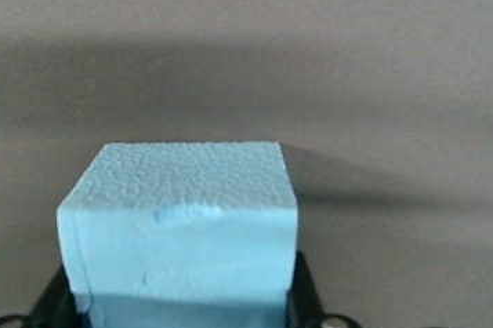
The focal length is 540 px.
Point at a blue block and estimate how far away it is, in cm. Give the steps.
Pixel: (176, 232)
Edges: (71, 284), (289, 284)
Apparent size = 289 - 71 = 218 px
Actual size ≈ 5.3 cm
Distance = focal length * actual size / apparent size = 540 * 5.3 / 218 = 13.1 cm
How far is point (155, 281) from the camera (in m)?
0.129
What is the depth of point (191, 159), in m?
0.160
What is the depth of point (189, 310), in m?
0.131
